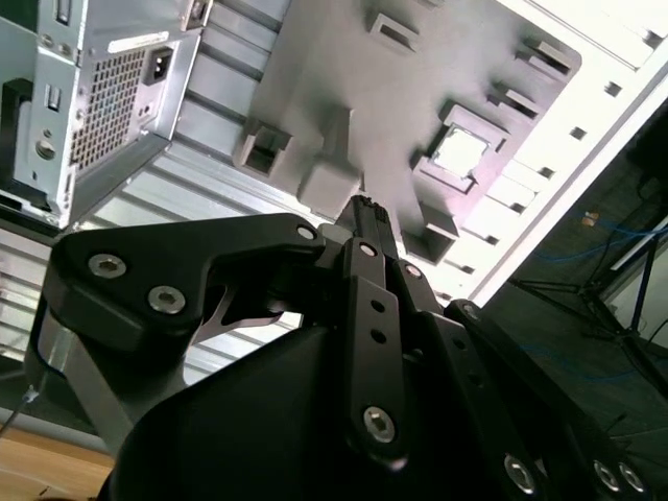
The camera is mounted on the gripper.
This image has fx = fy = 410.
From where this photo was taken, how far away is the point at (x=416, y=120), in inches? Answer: Along the camera's viewing axis, the point at (x=416, y=120) is 13.5 inches out.
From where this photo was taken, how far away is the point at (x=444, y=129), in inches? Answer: Along the camera's viewing axis, the point at (x=444, y=129) is 13.6 inches out.
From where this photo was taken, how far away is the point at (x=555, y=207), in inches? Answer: Along the camera's viewing axis, the point at (x=555, y=207) is 15.2 inches out.
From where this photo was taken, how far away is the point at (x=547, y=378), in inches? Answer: Along the camera's viewing axis, the point at (x=547, y=378) is 4.2 inches out.
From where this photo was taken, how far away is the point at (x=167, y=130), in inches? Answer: Along the camera's viewing axis, the point at (x=167, y=130) is 13.8 inches out.
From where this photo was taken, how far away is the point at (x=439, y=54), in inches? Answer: Along the camera's viewing axis, the point at (x=439, y=54) is 12.4 inches out.
